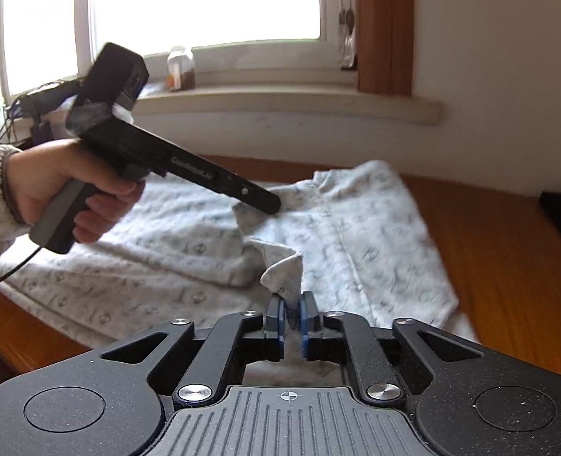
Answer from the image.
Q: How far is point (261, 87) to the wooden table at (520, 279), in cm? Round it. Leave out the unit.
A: 43
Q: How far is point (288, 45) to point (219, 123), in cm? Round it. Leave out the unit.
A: 18
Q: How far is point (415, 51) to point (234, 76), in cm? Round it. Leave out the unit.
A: 33
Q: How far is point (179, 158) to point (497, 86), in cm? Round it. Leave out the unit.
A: 40
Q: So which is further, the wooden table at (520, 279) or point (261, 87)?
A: point (261, 87)
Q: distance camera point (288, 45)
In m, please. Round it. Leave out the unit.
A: 0.49
